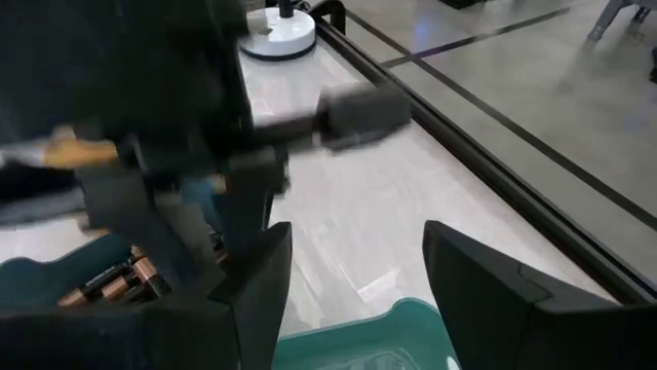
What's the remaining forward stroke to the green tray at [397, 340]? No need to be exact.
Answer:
I'd say 9 centimeters.
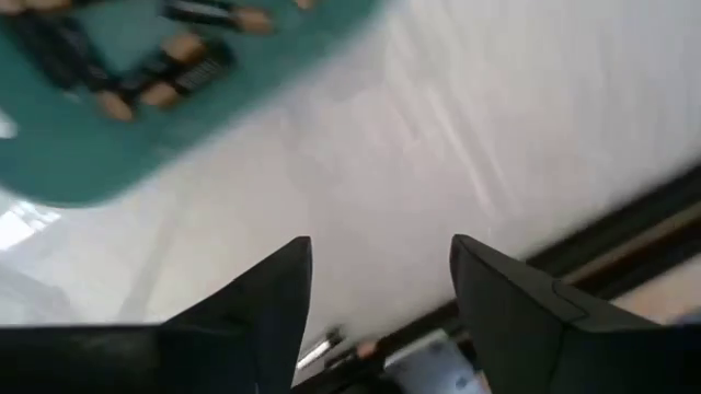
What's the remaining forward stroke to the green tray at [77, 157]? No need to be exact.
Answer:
I'd say 8 centimeters.
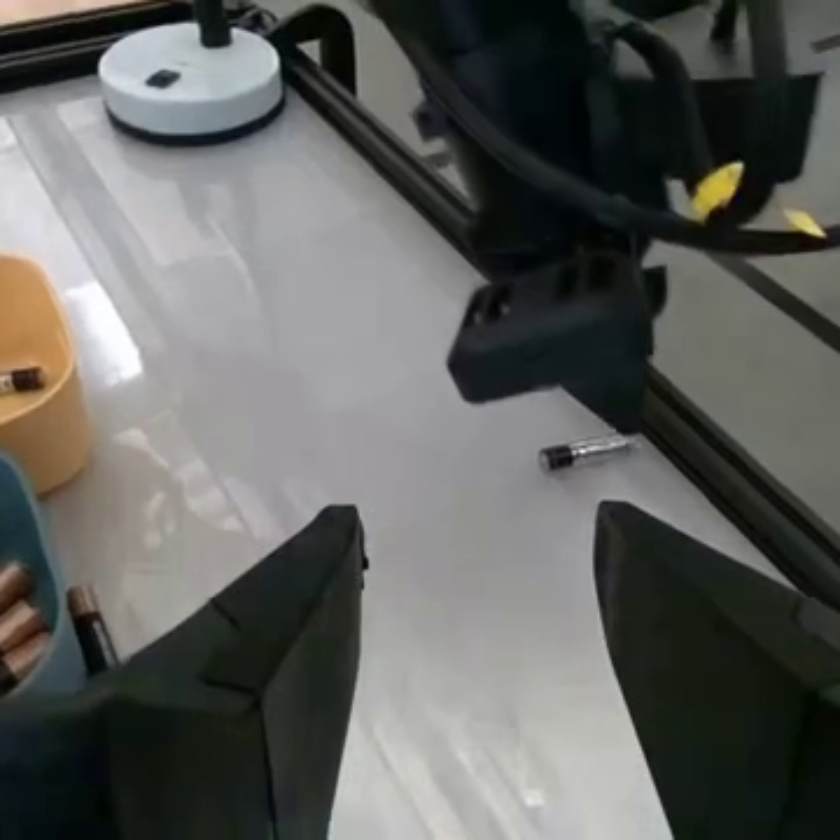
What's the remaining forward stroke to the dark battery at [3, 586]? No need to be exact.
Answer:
I'd say 14 centimeters.
